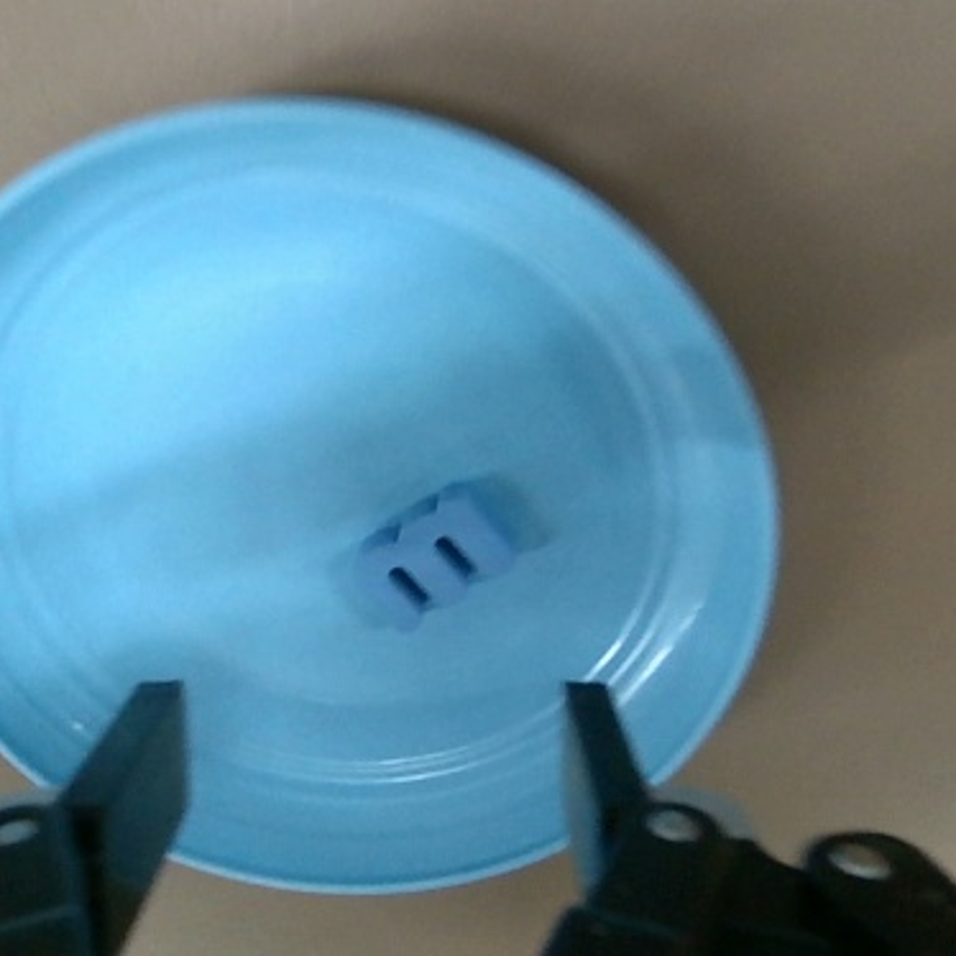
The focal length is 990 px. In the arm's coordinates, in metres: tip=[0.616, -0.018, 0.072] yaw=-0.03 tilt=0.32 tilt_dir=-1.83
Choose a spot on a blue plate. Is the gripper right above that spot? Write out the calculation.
Blue plate: pixel (249, 328)
Where the gripper would land: (409, 517)
Gap right in the picture ≈ -0.034 m
Gap up in the picture ≈ 0.043 m
Picture right, in the arm's axes = (cos(yaw), sin(yaw)) = (cos(-0.03), sin(-0.03)) = (1.000, -0.030)
Picture up, in the arm's axes = (-sin(yaw), cos(yaw)) = (0.030, 1.000)
Move = gap right × picture right + gap up × picture up = -0.034 × (1.000, -0.030) + 0.043 × (0.030, 1.000) = (-0.033, 0.044) m
Target = tip + move = (0.616, -0.018) + (-0.033, 0.044) = (0.583, 0.026) m
Length of the move = √((-0.033)² + 0.044²) = 0.055 m
Lined up (within 0.02 m)? 0.055 ≥ 0.02, so no
